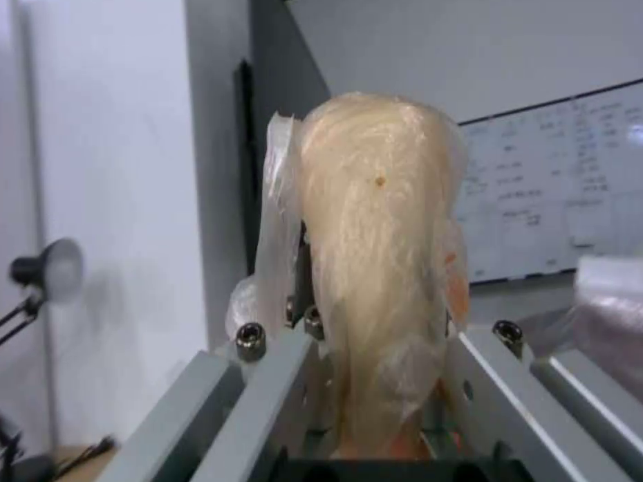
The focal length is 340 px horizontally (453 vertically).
Please report the distance between the lens and pixel 255,133. Reply in plain English. It's roughly 94 cm from the lens.
How much farther off is pixel 516,215 than pixel 182,112? Reply in plain English. It's 161 cm deeper.
Pixel 591,133 to pixel 255,133, how far? Reply in plain English. 269 cm or so.
